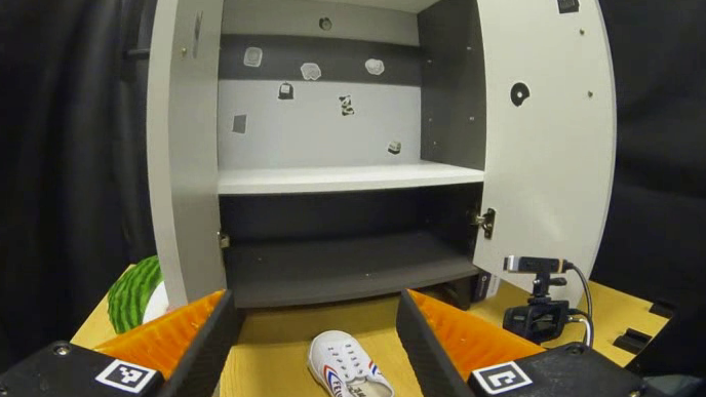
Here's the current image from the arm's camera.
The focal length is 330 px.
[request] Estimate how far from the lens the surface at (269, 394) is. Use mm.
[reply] About 379 millimetres.
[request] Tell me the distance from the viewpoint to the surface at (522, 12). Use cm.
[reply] About 38.0 centimetres.
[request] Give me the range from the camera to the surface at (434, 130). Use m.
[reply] About 0.709 metres.
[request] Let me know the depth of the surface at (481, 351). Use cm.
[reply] About 9.8 centimetres.
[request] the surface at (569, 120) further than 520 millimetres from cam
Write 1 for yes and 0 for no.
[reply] 0
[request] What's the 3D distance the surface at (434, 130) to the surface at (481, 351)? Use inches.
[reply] About 26.3 inches.
